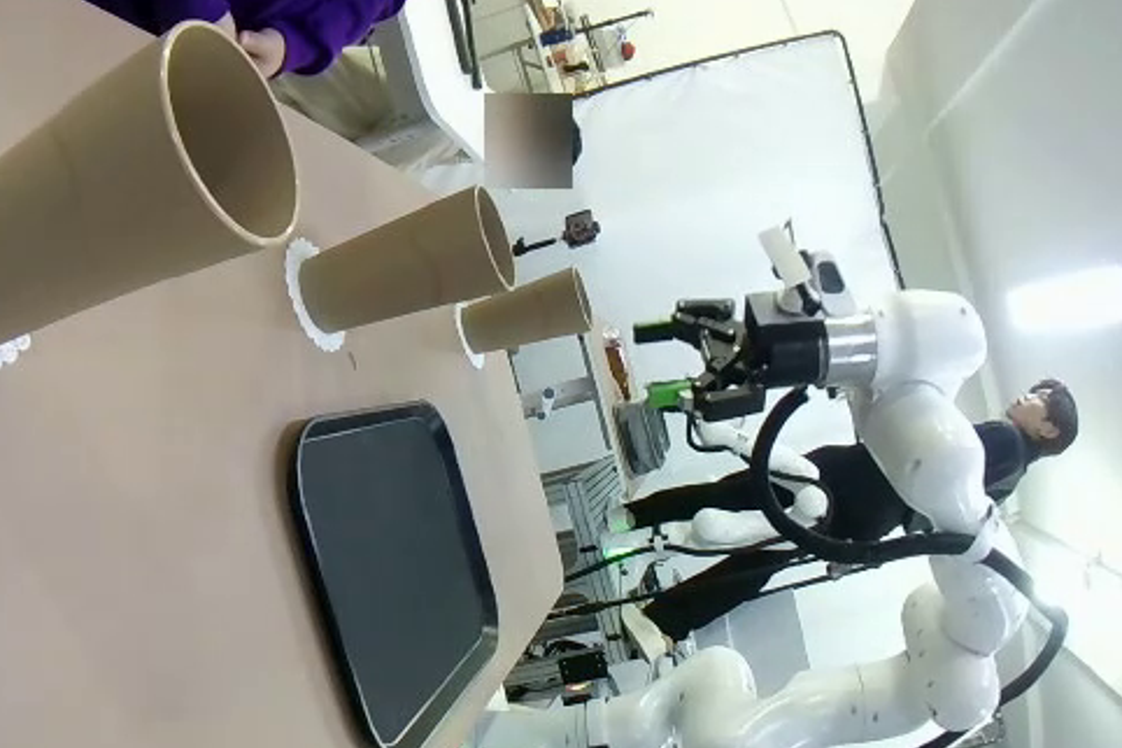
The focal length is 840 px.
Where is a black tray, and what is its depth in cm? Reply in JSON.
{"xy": [385, 523], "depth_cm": 69.1}
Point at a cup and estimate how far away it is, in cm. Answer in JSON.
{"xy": [159, 178], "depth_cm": 22.6}
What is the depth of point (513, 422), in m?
1.230
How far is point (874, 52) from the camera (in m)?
3.614
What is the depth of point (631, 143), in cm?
323.6
